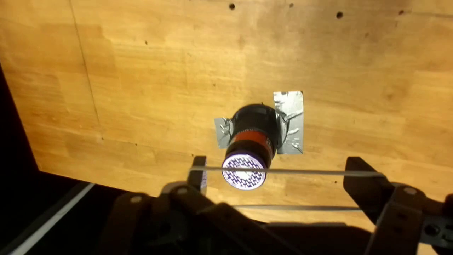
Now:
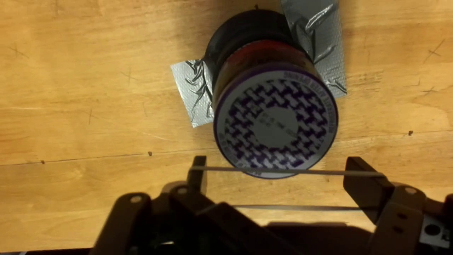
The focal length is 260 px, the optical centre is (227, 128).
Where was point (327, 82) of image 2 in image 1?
[294, 145]
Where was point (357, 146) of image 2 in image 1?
[305, 181]
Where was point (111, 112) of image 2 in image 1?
[179, 130]
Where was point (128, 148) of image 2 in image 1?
[182, 149]
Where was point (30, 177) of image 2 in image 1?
[127, 150]
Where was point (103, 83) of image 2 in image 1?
[178, 116]
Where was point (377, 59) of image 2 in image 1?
[320, 141]
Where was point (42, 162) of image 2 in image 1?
[136, 144]
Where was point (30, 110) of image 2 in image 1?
[139, 119]
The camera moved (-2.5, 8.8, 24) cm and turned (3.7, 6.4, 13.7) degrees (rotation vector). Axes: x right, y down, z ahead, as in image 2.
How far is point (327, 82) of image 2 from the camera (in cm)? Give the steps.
In image 1: (294, 145)
Lens distortion: small
Corrected for the turn = (294, 145) rotated by (-3.7, -6.4, -13.7) degrees = (268, 149)
Disparity in y = 149 - 82 = 67 px
Pixels from centre = 149 - 128 = 21 px
Depth = (focal length * move down - pixels from centre * move ahead) / disparity = (260 * 8.8 - 21 * 24) / 67 = (2288 - 504) / 67 = 1784 / 67 = 26.6 cm
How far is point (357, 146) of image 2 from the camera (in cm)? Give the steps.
In image 1: (305, 181)
Lens distortion: small
Corrected for the turn = (305, 181) rotated by (-3.7, -6.4, -13.7) degrees = (287, 180)
Disparity in x = 287 - 357 = -70 px
Pixels from centre = 287 - 227 = 60 px
Depth = (focal length * move right - pixels from centre * move ahead) / disparity = (260 * (-2.5) - 60 * 24) / (-70) = (-650 - 1440) / (-70) = -2090 / (-70) = 29.9 cm
